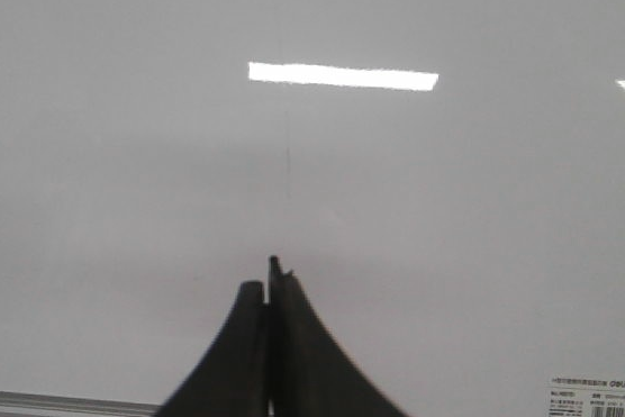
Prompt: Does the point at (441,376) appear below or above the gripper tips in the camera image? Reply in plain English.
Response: The point at (441,376) appears below the gripper tips in the camera image.

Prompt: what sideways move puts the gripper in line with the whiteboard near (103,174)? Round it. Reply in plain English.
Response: The left/right displacement of the whiteboard relative to the tool tip is 4 inches left.

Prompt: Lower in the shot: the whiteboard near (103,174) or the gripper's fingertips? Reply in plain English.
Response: In the shot, the gripper's fingertips appear lower than the whiteboard near (103,174).

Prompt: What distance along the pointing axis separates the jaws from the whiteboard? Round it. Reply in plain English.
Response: The fingertips would come level with the whiteboard after a forward move of 8 inches.

